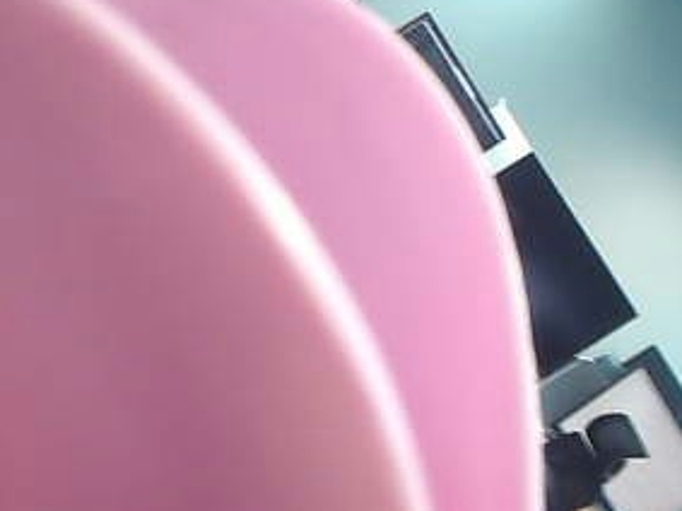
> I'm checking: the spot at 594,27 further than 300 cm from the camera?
Yes.
